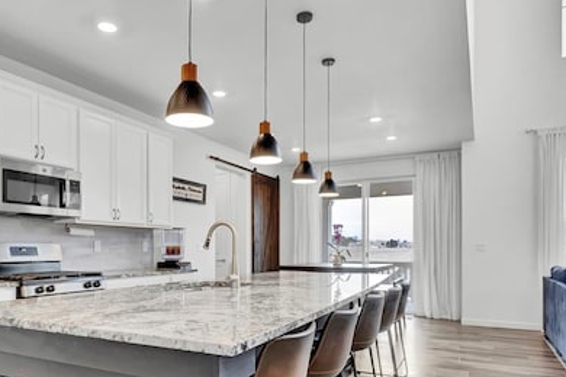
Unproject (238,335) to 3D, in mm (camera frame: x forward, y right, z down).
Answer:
(1038, -110, 365)

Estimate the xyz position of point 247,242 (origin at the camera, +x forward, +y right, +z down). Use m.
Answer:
(6.76, -0.57, 0.87)

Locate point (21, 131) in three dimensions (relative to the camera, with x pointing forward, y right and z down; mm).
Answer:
(3191, -1974, -429)

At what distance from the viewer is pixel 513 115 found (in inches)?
251

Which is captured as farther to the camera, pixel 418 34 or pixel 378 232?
pixel 378 232

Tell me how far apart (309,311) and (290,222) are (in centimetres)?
643

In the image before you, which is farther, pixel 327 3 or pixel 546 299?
pixel 546 299

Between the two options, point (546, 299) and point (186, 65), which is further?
point (546, 299)

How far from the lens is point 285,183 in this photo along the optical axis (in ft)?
26.5

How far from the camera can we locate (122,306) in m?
1.51

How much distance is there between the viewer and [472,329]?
5.86 metres

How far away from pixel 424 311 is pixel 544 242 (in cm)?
189

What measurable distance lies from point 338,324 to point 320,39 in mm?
2156

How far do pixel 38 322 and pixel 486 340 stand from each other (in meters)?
5.34

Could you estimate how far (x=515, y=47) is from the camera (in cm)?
645

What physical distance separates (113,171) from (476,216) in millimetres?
4961

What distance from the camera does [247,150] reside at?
668cm

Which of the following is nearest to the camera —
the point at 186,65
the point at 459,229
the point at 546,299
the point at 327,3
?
the point at 186,65

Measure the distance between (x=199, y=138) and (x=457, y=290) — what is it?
4401mm

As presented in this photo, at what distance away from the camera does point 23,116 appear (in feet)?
10.6

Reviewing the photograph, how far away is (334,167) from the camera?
7.77m

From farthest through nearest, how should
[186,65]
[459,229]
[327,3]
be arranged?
1. [459,229]
2. [327,3]
3. [186,65]

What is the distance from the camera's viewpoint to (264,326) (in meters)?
1.16
